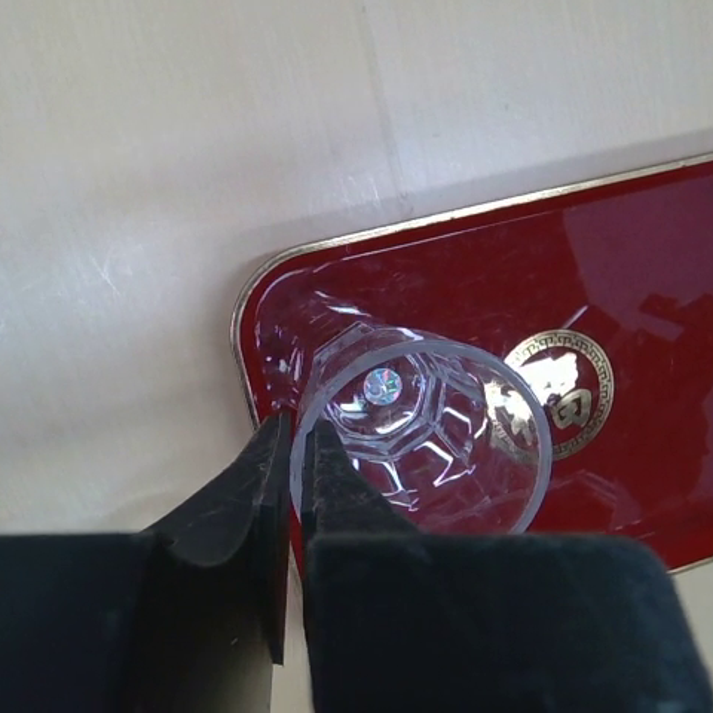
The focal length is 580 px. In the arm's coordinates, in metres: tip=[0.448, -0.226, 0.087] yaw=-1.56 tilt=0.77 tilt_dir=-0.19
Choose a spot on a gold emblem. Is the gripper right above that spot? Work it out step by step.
Gold emblem: pixel (565, 367)
Where the gripper would land: (300, 428)
Offset right in the image ≈ 0.116 m
Offset up in the image ≈ 0.003 m
Image right, in the arm's axes = (cos(yaw), sin(yaw)) = (cos(-1.56), sin(-1.56)) = (0.011, -1.000)
Image up, in the arm's axes = (-sin(yaw), cos(yaw)) = (1.000, 0.011)
Move = offset right × image right + offset up × image up = 0.116 × (0.011, -1.000) + 0.003 × (1.000, 0.011) = (0.004, -0.116) m
Target = tip + move = (0.448, -0.226) + (0.004, -0.116) = (0.452, -0.342) m
Distance to move = √(0.004² + (-0.116)²) = 0.116 m
Lined up (within 0.02 m)? 0.116 ≥ 0.02, so no
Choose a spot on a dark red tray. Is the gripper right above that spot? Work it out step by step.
Dark red tray: pixel (661, 263)
Where the gripper would land: (300, 428)
Offset right in the image ≈ 0.154 m
Offset up in the image ≈ 0.043 m
Image right, in the arm's axes = (cos(yaw), sin(yaw)) = (cos(-1.56), sin(-1.56)) = (0.011, -1.000)
Image up, in the arm's axes = (-sin(yaw), cos(yaw)) = (1.000, 0.011)
Move = offset right × image right + offset up × image up = 0.154 × (0.011, -1.000) + 0.043 × (1.000, 0.011) = (0.045, -0.154) m
Target = tip + move = (0.448, -0.226) + (0.045, -0.154) = (0.493, -0.380) m
Distance to move = √(0.045² + (-0.154)²) = 0.160 m
Lined up (within 0.02 m)? 0.160 ≥ 0.02, so no
